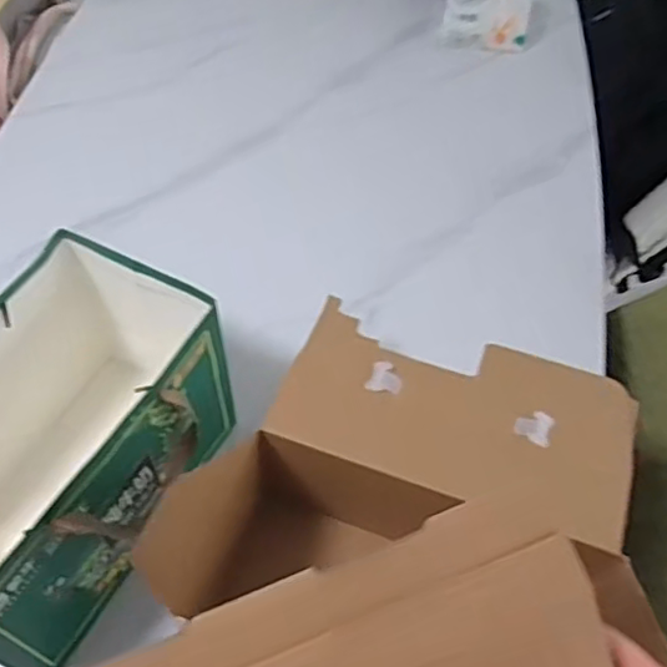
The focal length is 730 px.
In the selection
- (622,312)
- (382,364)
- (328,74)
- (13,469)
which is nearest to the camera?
(382,364)

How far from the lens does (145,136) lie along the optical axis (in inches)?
39.89

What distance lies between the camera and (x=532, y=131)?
99.8cm

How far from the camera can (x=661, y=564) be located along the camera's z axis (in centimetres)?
80.6

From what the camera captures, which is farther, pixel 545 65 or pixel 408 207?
pixel 545 65

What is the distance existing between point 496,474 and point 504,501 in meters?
0.024

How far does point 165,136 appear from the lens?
1016 millimetres

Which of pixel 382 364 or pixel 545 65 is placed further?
pixel 545 65

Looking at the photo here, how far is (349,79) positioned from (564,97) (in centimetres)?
29.3

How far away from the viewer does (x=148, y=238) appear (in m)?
0.953

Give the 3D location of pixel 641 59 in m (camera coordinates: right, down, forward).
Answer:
(0.426, -0.379, 1.076)

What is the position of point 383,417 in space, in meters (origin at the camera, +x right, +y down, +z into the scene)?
(0.041, 0.070, 0.612)

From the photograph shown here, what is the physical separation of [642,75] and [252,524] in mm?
844

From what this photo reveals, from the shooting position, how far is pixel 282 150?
1.017 metres

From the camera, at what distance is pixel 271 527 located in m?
0.658

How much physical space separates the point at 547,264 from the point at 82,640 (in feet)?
2.161

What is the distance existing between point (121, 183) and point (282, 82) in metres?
0.274

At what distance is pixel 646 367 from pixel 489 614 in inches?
25.78

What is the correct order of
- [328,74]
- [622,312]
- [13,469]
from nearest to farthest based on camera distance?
[13,469] → [622,312] → [328,74]

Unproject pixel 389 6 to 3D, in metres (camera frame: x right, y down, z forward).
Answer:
(0.081, -0.484, 1.133)

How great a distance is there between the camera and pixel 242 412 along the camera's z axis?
0.774 meters

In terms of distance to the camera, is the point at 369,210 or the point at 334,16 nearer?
the point at 369,210

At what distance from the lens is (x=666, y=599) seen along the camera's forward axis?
2.566 feet
